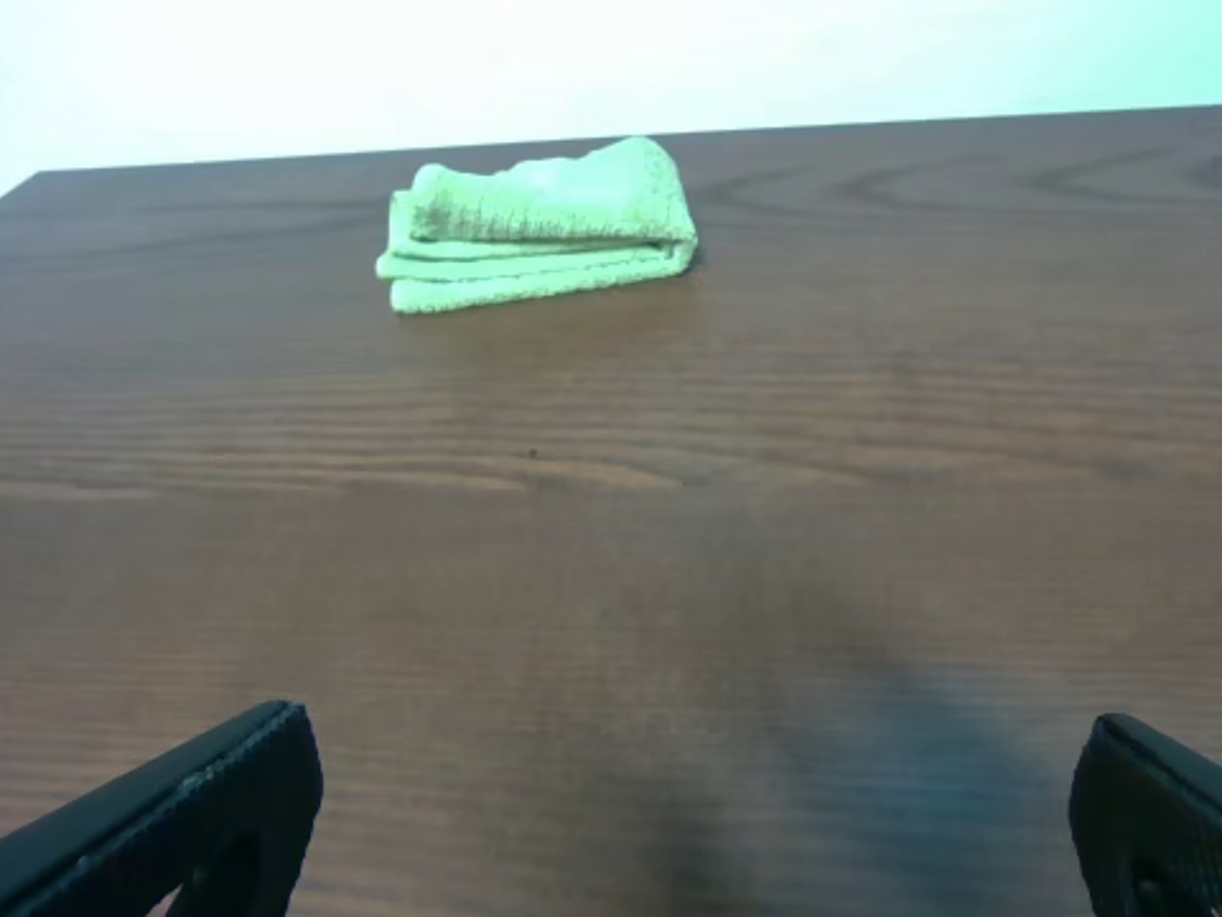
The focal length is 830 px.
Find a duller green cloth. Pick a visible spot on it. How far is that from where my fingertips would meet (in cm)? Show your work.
Where the fingertips would meet: at (679, 752), depth ≈ 9.5 cm
Duller green cloth: at (556, 227), depth ≈ 42.9 cm
Forward = object depth - fingertip depth = 42.9 - 9.5 = 33.4 cm
Right of the fingertips ≈ -6.7 cm
Down from the fingertips ≈ -15.4 cm
Straight-line distance = √(forward² + right² + down²) = √(33.4² + (-6.7)² + (-15.4)²) = 37.4 cm
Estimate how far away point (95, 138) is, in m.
0.639
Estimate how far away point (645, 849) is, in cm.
22.7
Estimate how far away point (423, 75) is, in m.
0.596
